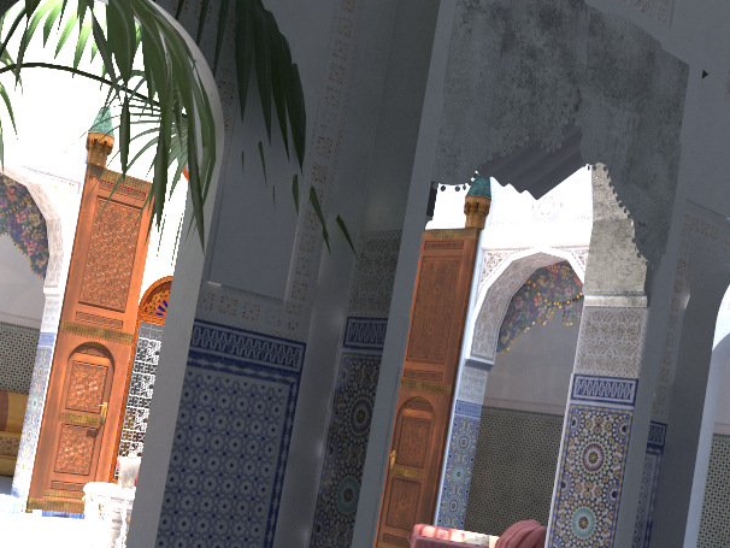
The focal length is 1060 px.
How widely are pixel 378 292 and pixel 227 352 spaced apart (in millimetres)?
489

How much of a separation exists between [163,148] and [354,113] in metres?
1.14

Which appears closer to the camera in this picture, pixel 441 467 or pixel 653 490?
pixel 653 490

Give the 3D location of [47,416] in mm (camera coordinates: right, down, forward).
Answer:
(-2231, 997, 7272)

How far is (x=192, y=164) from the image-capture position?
2.25 meters

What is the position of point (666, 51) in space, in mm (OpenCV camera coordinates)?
(1018, -747, 3705)

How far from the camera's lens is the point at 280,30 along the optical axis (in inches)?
119

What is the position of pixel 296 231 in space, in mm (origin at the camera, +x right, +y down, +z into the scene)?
(-197, -119, 3053)

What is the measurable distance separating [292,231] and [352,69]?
1.76 ft

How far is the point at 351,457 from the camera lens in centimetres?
301

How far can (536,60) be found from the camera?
3.28 meters

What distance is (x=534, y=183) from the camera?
4.69 m

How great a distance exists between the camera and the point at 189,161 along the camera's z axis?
226 centimetres

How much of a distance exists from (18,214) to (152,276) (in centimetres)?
105

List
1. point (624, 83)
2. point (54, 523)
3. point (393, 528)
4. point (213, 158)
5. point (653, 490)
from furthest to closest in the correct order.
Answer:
1. point (393, 528)
2. point (54, 523)
3. point (653, 490)
4. point (624, 83)
5. point (213, 158)

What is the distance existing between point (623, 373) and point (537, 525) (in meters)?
1.37

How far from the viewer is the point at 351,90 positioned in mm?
3206

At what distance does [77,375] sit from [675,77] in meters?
5.03

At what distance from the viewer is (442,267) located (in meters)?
7.75

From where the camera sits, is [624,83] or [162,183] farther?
[624,83]

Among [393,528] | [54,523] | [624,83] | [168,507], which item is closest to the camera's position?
[168,507]

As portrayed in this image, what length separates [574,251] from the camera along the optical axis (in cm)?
698

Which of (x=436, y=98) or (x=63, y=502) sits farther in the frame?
(x=63, y=502)
